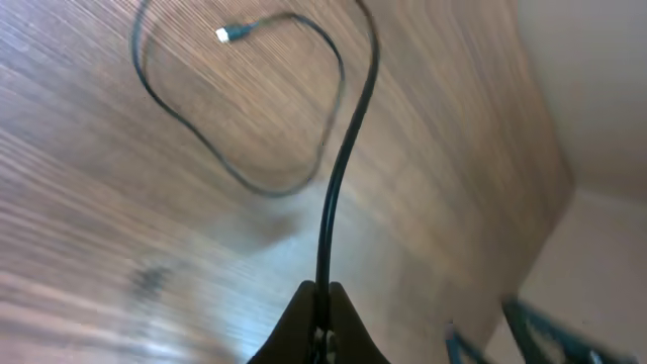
What's the additional depth of the spot at pixel x=511, y=213 compared with the spot at pixel x=35, y=121?
(A) 261 mm
(B) 700 mm
(C) 1144 mm
(D) 428 mm
(D) 428 mm
What is the distance between the camera and the spot at pixel x=89, y=218?
(A) 487 mm
(B) 865 mm
(C) 274 mm
(C) 274 mm
Please report the distance between the lens and the spot at pixel x=290, y=231.
(A) 387 mm
(B) 593 mm
(A) 387 mm
Estimate the camera's range to the spot at pixel x=465, y=254.
(A) 613 mm
(B) 419 mm
(A) 613 mm
How far is the spot at pixel x=511, y=213 from the spot at pixel x=89, y=218?
(A) 2446 mm
(B) 4563 mm
(C) 1311 mm
(D) 703 mm
(D) 703 mm
Tell me how far into the scene the spot at pixel x=75, y=104 sits, measured from the camera.
(A) 121 mm
(B) 59 mm
(C) 250 mm
(D) 515 mm
(C) 250 mm
What's the spatial distance between the spot at pixel x=75, y=104 and the spot at pixel x=465, y=254?
(A) 615 mm
(B) 1009 mm
(A) 615 mm
Please report the distance between the lens and the spot at pixel x=125, y=296.
(A) 430 mm
(B) 306 mm
(C) 219 mm
(D) 156 mm
(B) 306 mm
